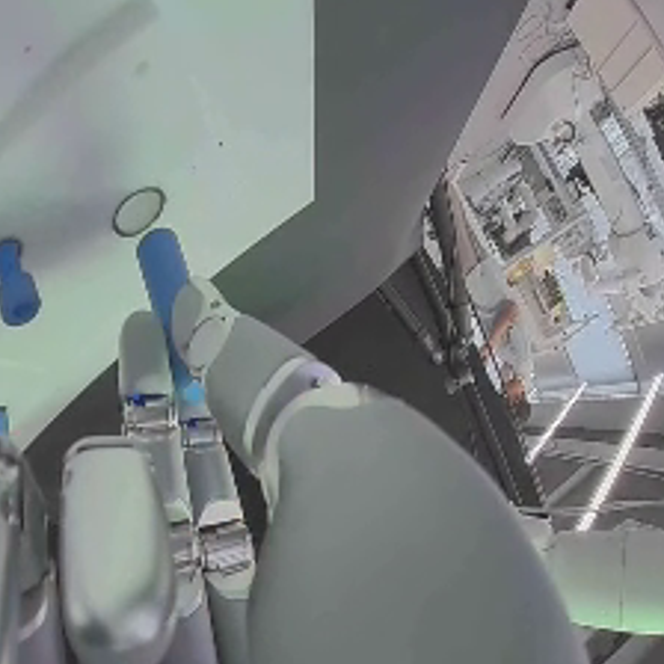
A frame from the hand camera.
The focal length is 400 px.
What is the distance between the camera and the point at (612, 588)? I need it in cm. Approximately 33.4 centimeters.
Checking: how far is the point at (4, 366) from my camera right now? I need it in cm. It's 14.4 centimeters away.
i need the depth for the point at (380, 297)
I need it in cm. I'd say 73.4 centimeters.
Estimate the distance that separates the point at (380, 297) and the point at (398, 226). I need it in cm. Roughly 27.0 centimeters in a straight line.
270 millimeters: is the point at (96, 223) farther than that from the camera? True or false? False
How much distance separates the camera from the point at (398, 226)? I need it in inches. The point at (398, 226) sits about 18.4 inches away.
